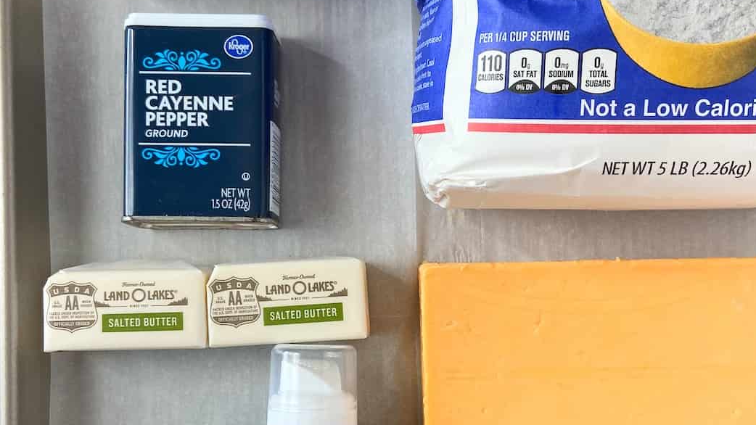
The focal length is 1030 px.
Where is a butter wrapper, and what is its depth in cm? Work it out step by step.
Pixel: (125, 307)
Edges: (43, 312), (205, 302)
Size in pixels = sqrt((205 - 43)^2 + (312 - 302)^2) = 162 px
True size ≈ 6.0 cm
Distance = focal length * true size / size in pixels = 1030 * 6.0 / 162 = 38.1 cm
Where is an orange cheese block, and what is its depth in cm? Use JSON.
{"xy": [612, 378], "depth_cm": 38.1}
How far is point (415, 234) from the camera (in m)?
0.401
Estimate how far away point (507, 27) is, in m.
0.337
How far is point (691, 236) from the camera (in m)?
0.400
